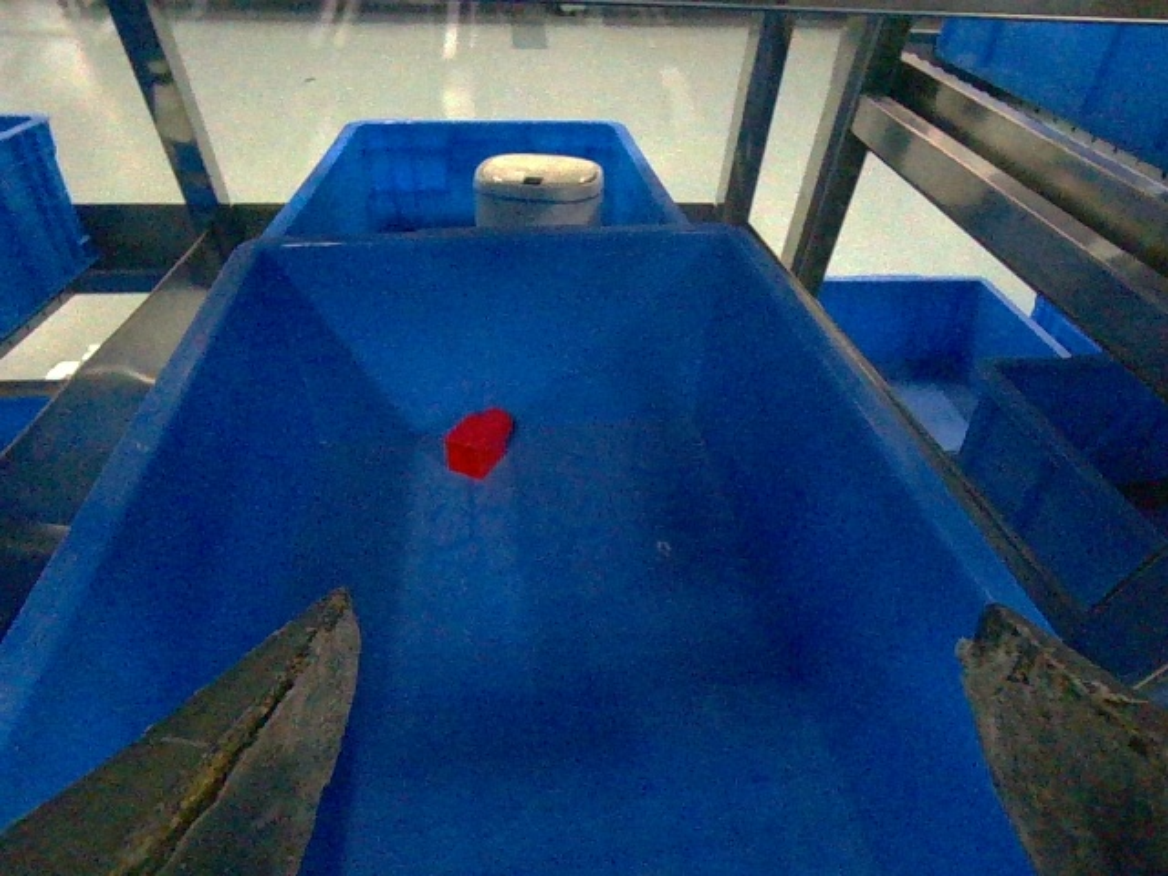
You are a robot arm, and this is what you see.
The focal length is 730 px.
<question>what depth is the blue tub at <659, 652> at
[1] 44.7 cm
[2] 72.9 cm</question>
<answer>[1]</answer>
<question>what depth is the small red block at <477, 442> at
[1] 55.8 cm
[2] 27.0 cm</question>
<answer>[1]</answer>
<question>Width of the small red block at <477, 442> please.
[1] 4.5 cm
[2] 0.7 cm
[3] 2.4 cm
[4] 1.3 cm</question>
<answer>[1]</answer>
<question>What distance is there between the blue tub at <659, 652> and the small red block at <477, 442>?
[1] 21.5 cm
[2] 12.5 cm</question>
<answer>[1]</answer>
